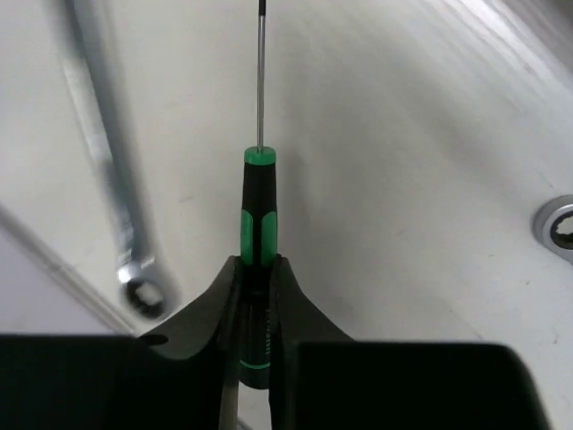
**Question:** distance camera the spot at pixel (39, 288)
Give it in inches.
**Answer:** 9.6 inches.

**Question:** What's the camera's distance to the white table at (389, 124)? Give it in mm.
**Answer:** 148 millimeters.

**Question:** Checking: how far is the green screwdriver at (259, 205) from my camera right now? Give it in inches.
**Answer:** 5.1 inches.

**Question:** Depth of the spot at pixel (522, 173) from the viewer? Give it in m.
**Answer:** 0.144 meters.

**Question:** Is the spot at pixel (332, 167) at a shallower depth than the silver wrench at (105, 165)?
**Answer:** Yes.

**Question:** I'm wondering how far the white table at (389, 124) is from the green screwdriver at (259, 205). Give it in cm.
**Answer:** 5.9 centimeters.

